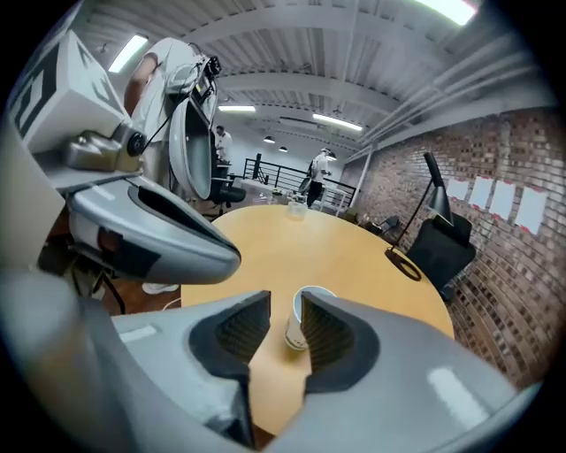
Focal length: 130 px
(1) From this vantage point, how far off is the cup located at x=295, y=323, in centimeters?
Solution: 14 centimeters
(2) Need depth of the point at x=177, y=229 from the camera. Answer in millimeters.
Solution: 63 millimeters
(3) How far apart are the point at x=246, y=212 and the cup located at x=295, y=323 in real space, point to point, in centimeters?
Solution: 53 centimeters
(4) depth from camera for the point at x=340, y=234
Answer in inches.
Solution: 25 inches
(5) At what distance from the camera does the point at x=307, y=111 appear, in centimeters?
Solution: 335 centimeters
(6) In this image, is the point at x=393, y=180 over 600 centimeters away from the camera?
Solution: nope
